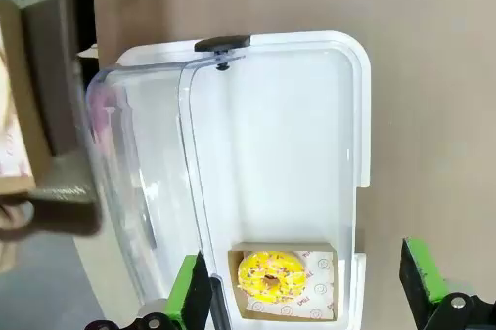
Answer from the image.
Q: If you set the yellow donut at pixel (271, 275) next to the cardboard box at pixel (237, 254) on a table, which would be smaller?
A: The yellow donut.
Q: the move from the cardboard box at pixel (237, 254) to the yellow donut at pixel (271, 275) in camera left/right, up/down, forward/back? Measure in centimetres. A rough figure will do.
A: 5 centimetres right, 3 centimetres down and 0 centimetres forward.
